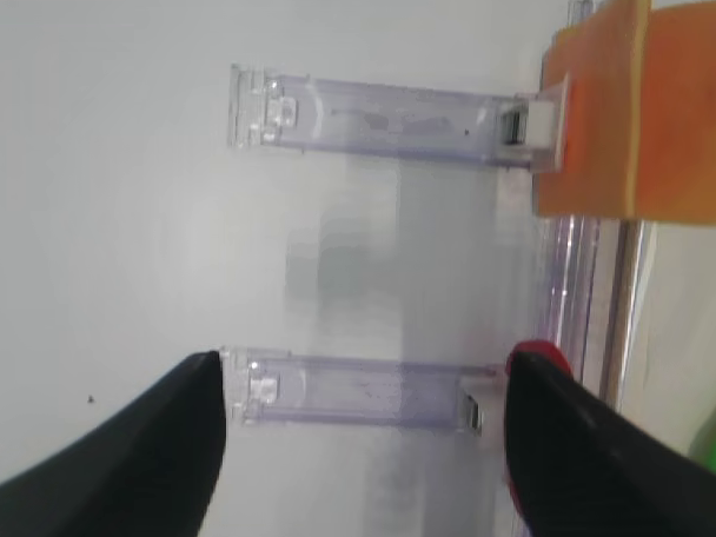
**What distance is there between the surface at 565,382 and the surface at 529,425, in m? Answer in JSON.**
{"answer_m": 0.011}

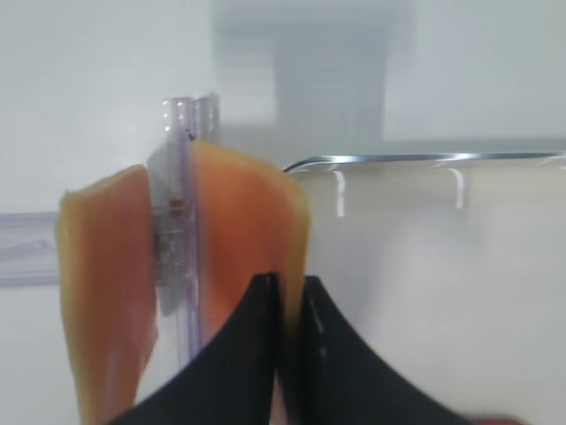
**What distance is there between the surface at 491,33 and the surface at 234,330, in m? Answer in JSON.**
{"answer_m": 0.173}

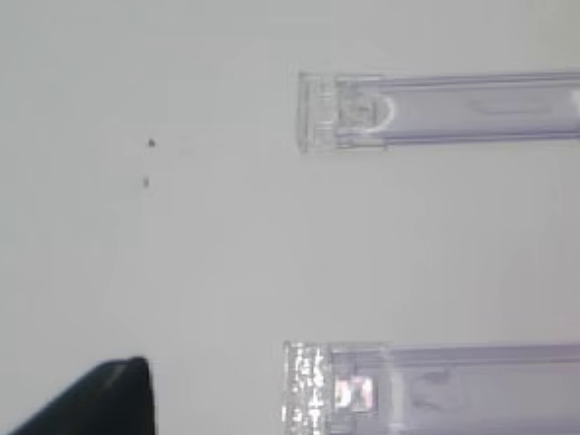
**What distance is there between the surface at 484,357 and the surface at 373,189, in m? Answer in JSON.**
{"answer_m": 0.084}

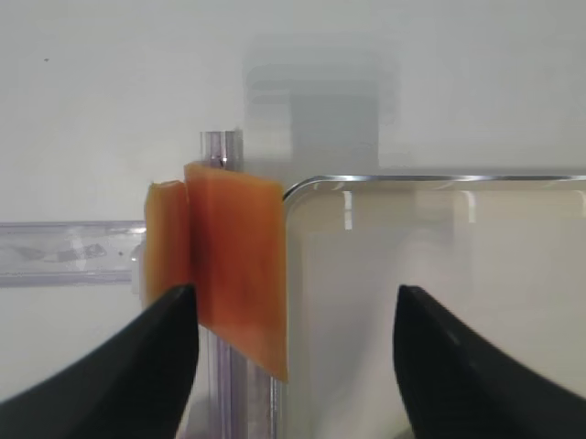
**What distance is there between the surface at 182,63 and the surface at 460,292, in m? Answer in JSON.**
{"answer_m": 0.213}

